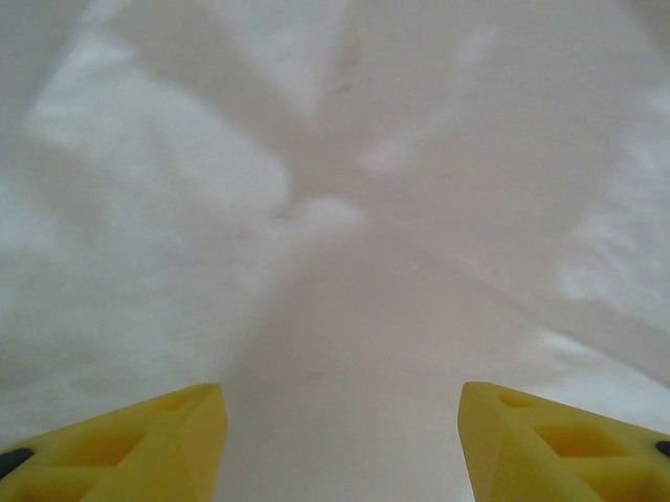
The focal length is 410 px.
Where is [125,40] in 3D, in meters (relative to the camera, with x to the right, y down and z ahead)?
(-0.065, -0.065, 0.125)

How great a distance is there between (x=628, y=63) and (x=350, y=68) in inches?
8.89

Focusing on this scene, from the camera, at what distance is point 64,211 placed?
0.115 metres

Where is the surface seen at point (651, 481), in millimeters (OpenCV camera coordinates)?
(44, 33, 57)

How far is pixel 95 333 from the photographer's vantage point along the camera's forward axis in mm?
116

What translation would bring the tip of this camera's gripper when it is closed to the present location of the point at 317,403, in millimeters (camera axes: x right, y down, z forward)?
(-8, 20, 54)

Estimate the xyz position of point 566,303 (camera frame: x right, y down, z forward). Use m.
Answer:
(0.126, 0.029, 0.222)

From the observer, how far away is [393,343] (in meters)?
0.165

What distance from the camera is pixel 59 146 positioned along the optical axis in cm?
11.5

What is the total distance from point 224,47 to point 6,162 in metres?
0.075

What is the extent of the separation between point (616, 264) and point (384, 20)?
0.199 metres

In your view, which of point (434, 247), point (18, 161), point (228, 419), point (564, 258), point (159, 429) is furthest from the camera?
point (564, 258)

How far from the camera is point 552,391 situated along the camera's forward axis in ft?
0.689

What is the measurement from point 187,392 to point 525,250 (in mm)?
179

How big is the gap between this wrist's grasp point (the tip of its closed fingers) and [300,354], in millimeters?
54

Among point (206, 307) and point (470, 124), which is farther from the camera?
point (470, 124)

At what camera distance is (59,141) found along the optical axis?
0.115 metres

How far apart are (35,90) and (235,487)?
133mm

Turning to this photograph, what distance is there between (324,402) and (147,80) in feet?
0.404

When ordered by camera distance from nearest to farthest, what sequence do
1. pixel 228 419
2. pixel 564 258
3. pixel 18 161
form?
pixel 18 161, pixel 228 419, pixel 564 258

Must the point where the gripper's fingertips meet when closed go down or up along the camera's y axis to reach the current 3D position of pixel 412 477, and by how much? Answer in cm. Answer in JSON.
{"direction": "down", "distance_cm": 5.7}

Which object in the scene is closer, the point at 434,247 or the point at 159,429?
the point at 159,429

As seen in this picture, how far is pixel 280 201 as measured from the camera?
0.480 feet

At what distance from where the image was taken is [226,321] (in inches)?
5.29

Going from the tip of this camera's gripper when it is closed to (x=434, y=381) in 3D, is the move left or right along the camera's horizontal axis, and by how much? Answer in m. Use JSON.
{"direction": "right", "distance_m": 0.040}

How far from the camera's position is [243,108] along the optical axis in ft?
0.466

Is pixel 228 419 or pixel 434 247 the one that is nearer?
pixel 228 419
